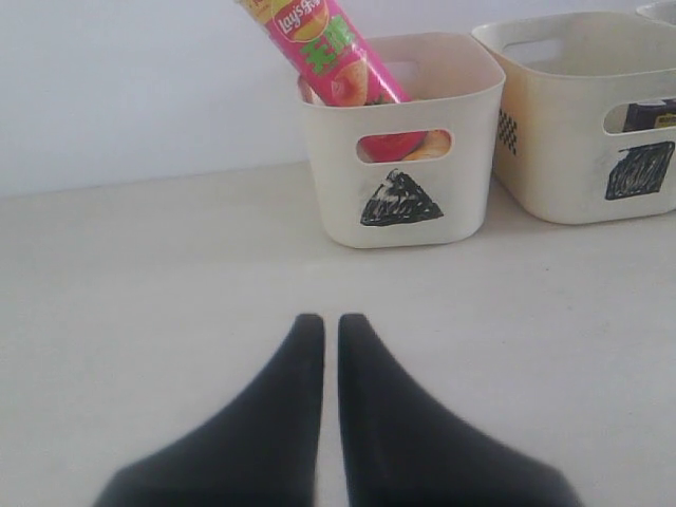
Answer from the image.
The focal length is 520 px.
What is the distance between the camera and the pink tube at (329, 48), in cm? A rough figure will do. 46 centimeters.
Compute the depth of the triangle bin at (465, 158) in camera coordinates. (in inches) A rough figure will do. 17 inches.
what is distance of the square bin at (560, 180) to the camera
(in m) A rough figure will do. 0.45 meters.
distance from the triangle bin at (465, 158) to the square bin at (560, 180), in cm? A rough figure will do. 9 centimeters.
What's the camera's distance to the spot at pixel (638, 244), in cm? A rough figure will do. 45 centimeters.
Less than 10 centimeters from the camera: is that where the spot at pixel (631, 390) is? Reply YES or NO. NO.
